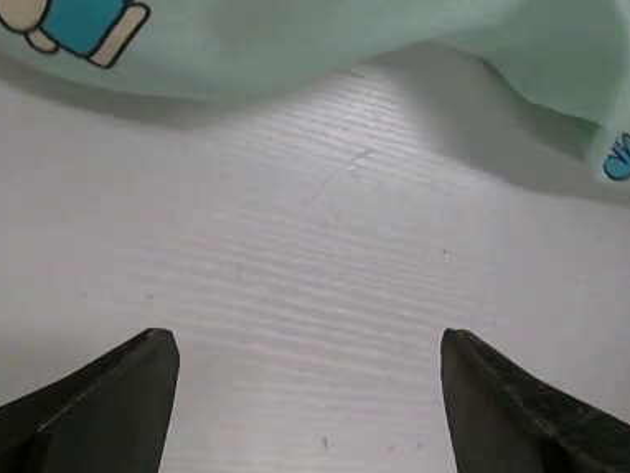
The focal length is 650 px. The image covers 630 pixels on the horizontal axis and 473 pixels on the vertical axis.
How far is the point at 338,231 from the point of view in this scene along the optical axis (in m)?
0.250

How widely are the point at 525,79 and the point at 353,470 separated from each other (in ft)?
0.569

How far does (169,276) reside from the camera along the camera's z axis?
233 mm

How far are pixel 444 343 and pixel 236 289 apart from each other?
3.90 inches

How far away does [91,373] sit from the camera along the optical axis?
0.365ft

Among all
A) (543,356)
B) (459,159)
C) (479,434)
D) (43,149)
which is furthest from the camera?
(543,356)

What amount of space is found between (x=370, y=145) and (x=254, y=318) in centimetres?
8.0

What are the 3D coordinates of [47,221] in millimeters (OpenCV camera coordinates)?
(-91, -5, 220)

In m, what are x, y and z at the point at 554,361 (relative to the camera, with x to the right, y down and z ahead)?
(0.108, 0.056, 0.284)

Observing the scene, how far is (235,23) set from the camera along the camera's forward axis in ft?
0.696

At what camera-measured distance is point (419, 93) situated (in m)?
0.255

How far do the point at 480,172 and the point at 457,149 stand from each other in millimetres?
14

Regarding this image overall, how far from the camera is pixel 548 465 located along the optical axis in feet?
0.249

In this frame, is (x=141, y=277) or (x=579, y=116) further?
(x=579, y=116)

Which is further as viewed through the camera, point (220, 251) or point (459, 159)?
point (459, 159)

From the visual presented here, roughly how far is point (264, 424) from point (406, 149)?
0.397 ft

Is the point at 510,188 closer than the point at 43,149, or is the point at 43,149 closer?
the point at 43,149

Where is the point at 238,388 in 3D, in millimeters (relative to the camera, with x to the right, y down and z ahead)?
(-29, 58, 243)

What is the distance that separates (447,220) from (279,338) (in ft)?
0.274

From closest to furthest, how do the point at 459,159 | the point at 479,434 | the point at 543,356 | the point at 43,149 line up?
the point at 479,434, the point at 43,149, the point at 459,159, the point at 543,356

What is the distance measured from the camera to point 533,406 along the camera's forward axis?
0.306 feet

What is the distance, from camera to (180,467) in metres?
0.239

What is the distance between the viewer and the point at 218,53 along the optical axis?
214 mm
